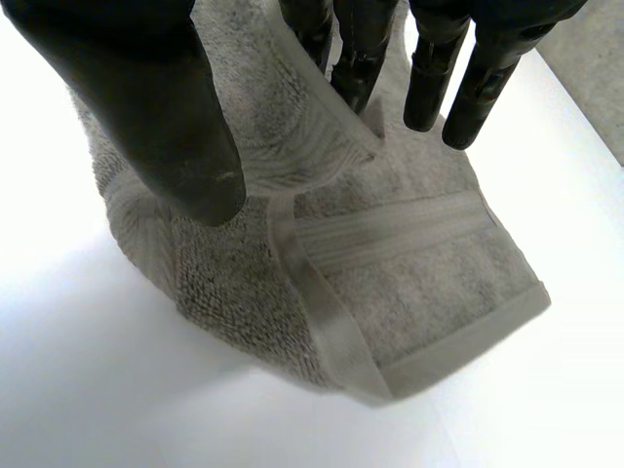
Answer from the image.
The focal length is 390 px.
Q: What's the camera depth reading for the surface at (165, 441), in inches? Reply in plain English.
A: The surface at (165, 441) sits about 5.8 inches away.
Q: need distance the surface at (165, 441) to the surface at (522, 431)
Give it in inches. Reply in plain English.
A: My estimate is 8.1 inches.
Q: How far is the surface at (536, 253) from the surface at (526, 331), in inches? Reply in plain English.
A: Roughly 3.4 inches in a straight line.
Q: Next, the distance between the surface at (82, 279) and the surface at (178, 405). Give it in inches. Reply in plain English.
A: It comes to 2.7 inches.
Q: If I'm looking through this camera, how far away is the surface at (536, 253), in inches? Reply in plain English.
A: Close to 12.9 inches.
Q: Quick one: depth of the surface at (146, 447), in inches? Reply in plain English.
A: Close to 5.7 inches.
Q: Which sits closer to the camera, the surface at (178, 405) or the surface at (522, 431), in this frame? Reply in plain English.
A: That's the surface at (178, 405).
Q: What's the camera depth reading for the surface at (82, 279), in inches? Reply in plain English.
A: It's about 6.5 inches away.
